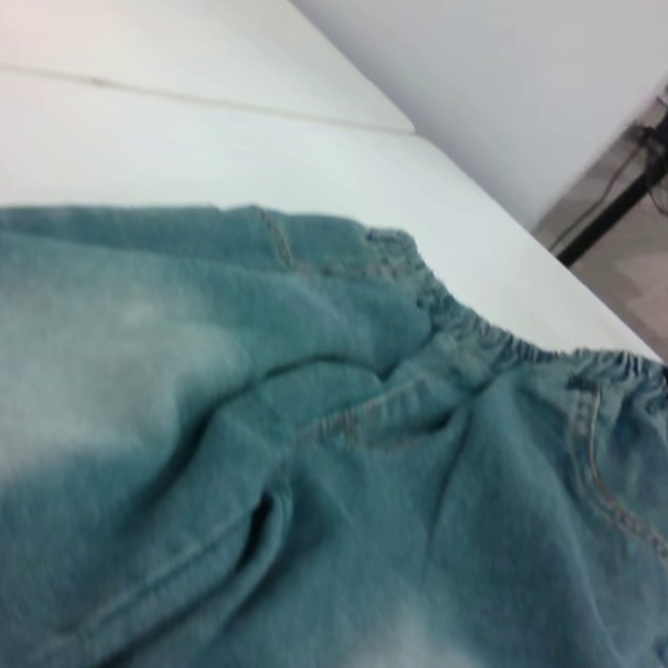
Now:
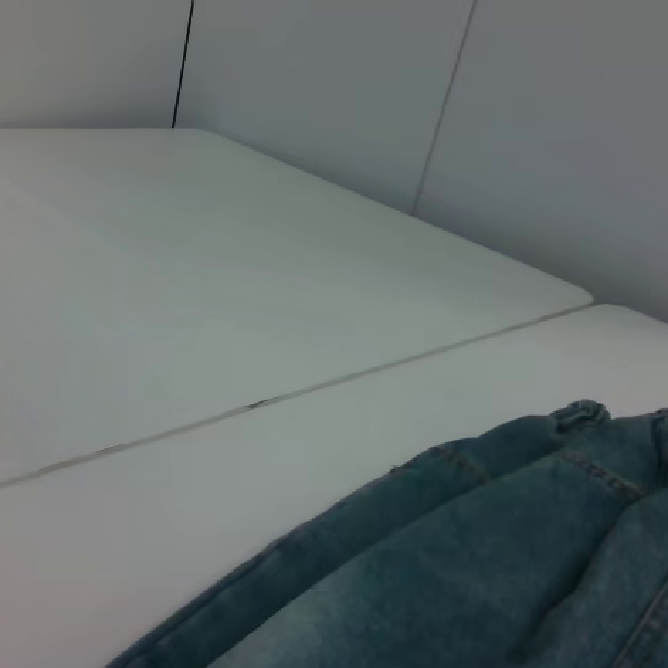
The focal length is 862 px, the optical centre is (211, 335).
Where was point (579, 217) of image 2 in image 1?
[427, 55]
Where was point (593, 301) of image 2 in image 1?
[410, 130]
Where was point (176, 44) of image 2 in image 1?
out of view
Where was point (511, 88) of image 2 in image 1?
out of view
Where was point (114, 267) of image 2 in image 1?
out of view
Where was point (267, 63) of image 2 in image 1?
out of view
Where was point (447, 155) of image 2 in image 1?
out of view
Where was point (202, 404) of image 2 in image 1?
[51, 63]
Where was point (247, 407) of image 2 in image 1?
[91, 82]
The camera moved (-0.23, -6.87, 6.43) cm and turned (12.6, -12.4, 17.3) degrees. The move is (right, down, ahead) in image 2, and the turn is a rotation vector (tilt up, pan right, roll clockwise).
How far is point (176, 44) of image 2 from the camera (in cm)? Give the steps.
Same point in image 1: out of view, so can't triangulate
Estimated depth ≈ 117.8 cm
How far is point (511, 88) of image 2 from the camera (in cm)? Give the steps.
Same point in image 1: out of view, so can't triangulate
Estimated depth ≈ 90.7 cm
